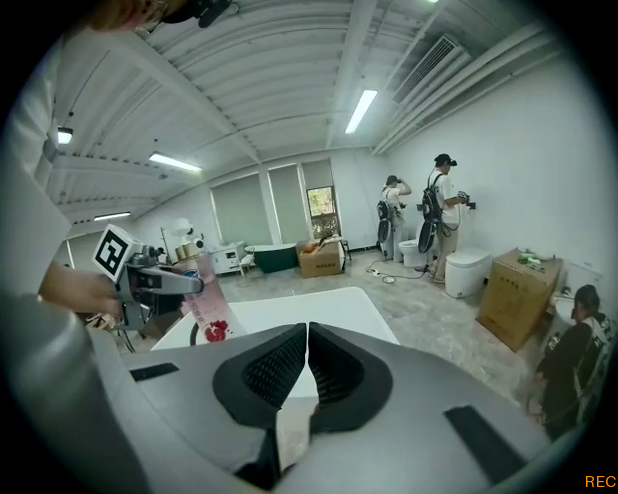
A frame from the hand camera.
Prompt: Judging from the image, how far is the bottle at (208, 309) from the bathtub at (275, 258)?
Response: 3.31 m.

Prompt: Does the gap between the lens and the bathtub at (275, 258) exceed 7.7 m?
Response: Nope.

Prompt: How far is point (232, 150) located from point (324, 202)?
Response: 2.71 m.

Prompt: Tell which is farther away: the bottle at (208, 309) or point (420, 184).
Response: Point (420, 184).

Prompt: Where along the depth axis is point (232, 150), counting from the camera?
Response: 2.68 m.

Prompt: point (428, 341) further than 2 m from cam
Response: Nope.

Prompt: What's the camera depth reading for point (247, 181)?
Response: 3.69 m.

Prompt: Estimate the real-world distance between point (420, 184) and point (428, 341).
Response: 3.00 m.

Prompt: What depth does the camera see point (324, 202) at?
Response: 4.08 m.

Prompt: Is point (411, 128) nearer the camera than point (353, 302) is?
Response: Nope.

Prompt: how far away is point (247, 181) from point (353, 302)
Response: 4.02 m.

